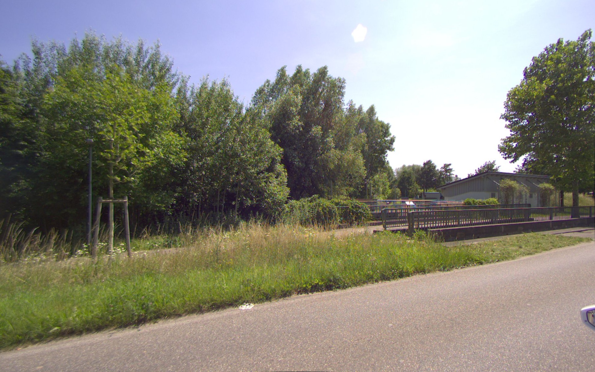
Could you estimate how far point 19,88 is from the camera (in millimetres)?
14450

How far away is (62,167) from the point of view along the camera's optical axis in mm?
13106

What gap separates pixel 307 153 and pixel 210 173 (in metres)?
17.8

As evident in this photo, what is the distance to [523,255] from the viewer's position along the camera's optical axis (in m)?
7.66

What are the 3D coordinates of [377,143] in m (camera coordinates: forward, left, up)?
(47.92, -12.21, 6.76)

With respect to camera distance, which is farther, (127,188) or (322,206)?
(322,206)

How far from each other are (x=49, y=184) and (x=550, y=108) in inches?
1225

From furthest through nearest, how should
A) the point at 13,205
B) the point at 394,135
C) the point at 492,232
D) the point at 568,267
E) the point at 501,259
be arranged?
the point at 394,135
the point at 13,205
the point at 492,232
the point at 501,259
the point at 568,267

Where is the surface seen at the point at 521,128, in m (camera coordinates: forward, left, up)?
(23.89, -17.32, 4.50)

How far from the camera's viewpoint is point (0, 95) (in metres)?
13.0

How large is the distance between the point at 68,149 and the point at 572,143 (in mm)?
31186

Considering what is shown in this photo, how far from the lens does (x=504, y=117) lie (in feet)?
82.2

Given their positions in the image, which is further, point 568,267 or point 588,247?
point 588,247

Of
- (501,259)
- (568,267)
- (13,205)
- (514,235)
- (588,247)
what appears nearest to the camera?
(568,267)

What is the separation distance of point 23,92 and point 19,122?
1.73 meters

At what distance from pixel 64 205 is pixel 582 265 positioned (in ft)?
60.3

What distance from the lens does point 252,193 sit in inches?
703

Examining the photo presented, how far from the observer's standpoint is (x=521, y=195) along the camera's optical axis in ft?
116

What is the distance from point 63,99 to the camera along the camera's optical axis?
470 inches

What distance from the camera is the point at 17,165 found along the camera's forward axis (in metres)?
13.4

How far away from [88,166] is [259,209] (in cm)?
892

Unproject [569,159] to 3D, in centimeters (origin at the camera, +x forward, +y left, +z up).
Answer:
(2002, -1771, 183)

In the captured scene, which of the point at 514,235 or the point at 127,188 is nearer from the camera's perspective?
the point at 514,235
